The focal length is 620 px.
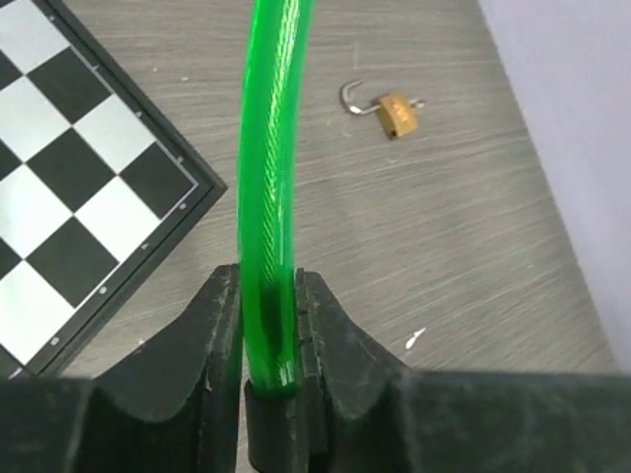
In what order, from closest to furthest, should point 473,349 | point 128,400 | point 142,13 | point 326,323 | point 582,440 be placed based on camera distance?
point 582,440, point 128,400, point 326,323, point 142,13, point 473,349

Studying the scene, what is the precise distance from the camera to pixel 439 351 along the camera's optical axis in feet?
1.628

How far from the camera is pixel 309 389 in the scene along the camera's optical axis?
84 mm

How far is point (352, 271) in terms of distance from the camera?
459mm

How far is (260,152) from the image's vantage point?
0.129 m

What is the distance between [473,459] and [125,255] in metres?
0.314

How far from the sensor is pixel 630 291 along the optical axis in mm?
675

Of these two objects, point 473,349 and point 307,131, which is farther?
point 473,349

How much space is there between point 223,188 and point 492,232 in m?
0.305

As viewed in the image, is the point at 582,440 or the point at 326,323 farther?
the point at 326,323

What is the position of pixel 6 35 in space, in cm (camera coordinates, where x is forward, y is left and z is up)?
(31.4, 16.4, 10.7)

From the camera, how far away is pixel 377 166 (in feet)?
1.668

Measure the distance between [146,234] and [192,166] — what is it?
0.054m

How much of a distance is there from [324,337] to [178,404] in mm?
36

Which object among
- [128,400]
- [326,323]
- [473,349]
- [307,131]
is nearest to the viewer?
[128,400]

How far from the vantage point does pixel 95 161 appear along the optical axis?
32.9 cm

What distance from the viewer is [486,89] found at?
653mm

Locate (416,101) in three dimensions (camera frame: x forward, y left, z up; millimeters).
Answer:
(560, -90, 122)

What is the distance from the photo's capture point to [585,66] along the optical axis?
0.658 metres

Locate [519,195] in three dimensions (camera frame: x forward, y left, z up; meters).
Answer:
(0.636, -0.204, 0.042)

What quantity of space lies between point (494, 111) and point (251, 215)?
566 millimetres

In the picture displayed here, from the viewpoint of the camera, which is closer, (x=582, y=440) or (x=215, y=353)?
(x=582, y=440)

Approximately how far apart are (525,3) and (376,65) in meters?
0.250
